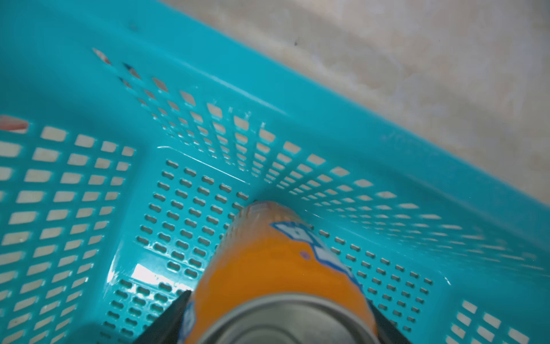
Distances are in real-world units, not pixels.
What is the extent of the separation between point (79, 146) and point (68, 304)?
0.369ft

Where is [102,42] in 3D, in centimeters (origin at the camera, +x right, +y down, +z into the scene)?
(-5.3, -4.1, 6.0)

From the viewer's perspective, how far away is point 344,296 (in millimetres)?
61

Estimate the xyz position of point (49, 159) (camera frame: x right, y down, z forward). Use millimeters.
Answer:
(-104, -10, 90)

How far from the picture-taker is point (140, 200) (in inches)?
6.07

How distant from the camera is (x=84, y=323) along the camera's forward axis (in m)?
0.153

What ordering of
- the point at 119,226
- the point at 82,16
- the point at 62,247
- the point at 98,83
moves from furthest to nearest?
the point at 119,226
the point at 62,247
the point at 98,83
the point at 82,16

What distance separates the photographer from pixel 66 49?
0.065 metres

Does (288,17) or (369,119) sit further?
(288,17)

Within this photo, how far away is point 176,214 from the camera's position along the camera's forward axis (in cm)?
16.1

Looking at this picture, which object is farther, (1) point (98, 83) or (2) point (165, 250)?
(2) point (165, 250)

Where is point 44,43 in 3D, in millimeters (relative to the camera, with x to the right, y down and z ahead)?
(-73, -41, 62)

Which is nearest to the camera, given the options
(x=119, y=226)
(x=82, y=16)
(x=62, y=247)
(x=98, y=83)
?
(x=82, y=16)

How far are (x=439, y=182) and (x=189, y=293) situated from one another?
10.8 centimetres

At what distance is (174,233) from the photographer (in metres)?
0.159

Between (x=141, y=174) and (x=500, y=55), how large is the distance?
0.316 m

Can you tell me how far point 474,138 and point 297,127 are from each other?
0.202 metres

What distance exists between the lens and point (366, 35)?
16.0 cm

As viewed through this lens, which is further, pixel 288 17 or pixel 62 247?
pixel 288 17

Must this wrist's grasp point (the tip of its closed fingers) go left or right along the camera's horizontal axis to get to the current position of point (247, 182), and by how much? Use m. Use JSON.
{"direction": "left", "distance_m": 0.020}

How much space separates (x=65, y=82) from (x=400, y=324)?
271mm

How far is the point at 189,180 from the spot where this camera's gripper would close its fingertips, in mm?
105

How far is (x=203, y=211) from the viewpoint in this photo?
0.159 metres

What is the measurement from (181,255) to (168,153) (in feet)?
0.259

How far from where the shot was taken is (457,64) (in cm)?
16.6

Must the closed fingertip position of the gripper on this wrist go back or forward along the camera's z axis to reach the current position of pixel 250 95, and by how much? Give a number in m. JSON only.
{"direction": "back", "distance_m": 0.035}

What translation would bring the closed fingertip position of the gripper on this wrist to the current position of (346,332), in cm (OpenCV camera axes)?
(2.0, -1.2, -4.3)
